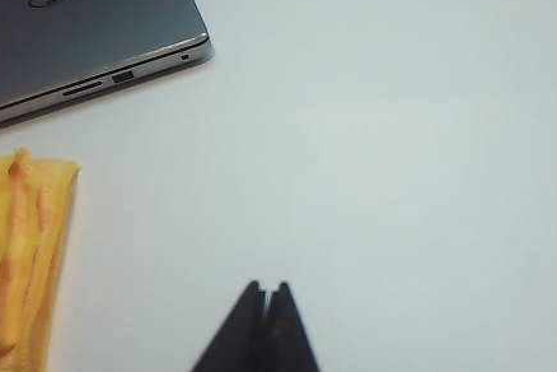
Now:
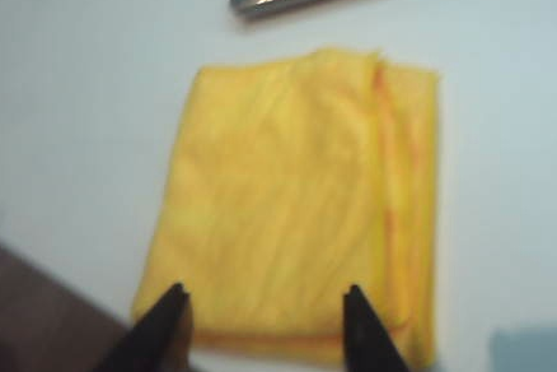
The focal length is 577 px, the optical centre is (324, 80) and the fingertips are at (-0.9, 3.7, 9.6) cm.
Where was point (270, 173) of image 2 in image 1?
out of view
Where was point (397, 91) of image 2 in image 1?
[32, 174]
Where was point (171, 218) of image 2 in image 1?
out of view
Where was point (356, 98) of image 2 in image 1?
out of view
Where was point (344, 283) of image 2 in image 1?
out of view
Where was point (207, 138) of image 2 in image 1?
out of view
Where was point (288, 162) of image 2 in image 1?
out of view
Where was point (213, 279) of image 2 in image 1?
out of view
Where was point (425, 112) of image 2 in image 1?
[57, 186]
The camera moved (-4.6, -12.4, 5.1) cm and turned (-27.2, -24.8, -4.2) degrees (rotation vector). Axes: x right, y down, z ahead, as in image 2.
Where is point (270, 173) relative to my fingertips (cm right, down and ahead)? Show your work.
Match in image 1: out of view, so can't triangulate
Estimated depth ≈ 30.4 cm
Right of the camera = (x - centre x) × depth / focal length = (270 - 324) × 30.4 / 577 = -2.8 cm
Down from the camera = (y - centre y) × depth / focal length = (173 - 80) × 30.4 / 577 = 4.9 cm
Offset = (right, down, depth) - fingertips = (-2.8, 4.9, 30.4) - (-0.9, 3.7, 9.6) = (-1.9, 1.2, 20.8) cm
If I closed now, would that point be between the fingertips? no
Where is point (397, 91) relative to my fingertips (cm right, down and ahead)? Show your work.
Match in image 1: (32, 174)
Lens distortion: small
With the camera's turn undone = (32, 174) rotated by (27.2, 24.8, 4.2) degrees = (306, -118)
Parallax in y = -118 - 91 = -209 px
Pixels from centre = -118 - 80 = -198 px
Depth = (focal length × move down - pixels from centre × move ahead) / parallax = (577 × (-12.4) - (-198) × 5.1) / (-209) = (-7154.8 - (-1009.8)) / (-209) = -6145 / (-209) = 29.4 cm
Right of the camera = (x - centre x) × depth / focal length = (397 - 324) × 29.4 / 577 = 3.7 cm
Down from the camera = (y - centre y) × depth / focal length = (91 - 80) × 29.4 / 577 = 0.6 cm
Offset = (right, down, depth) - fingertips = (3.7, 0.6, 29.4) - (-0.9, 3.7, 9.6) = (4.6, -3.1, 19.8) cm
If I closed now, would that point be between the fingertips? no
